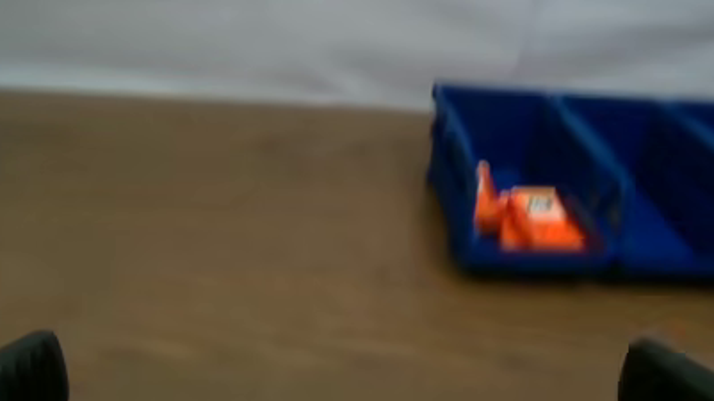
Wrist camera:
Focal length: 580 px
Operator: Where does the blue three-part tray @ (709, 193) sit laterally compared with the fingertips?
Robot: 10.0 inches right
Operator: If the end effector travels 7 inches straight along where it's pointed, does it stop short of the blue three-part tray? Return a boolean.
Robot: True
